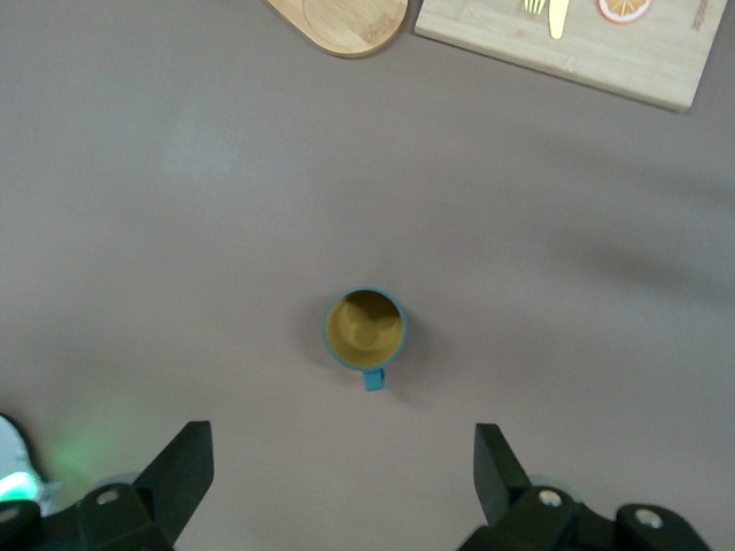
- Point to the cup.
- (365, 328)
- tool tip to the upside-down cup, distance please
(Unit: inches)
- I can't answer that: there isn't an upside-down cup in the photo.
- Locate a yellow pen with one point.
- I don't see the yellow pen anywhere in the frame.
